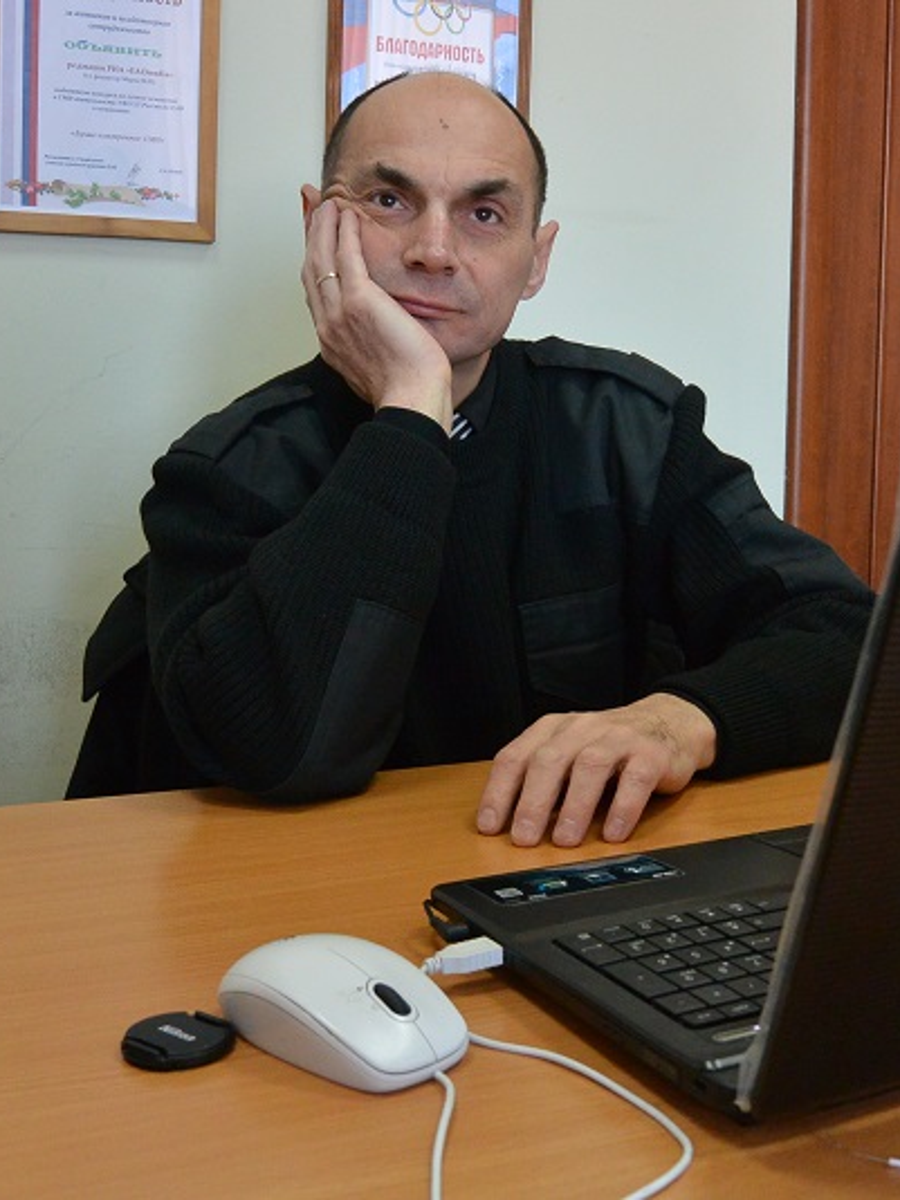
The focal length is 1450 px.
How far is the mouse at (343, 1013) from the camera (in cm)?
58.2
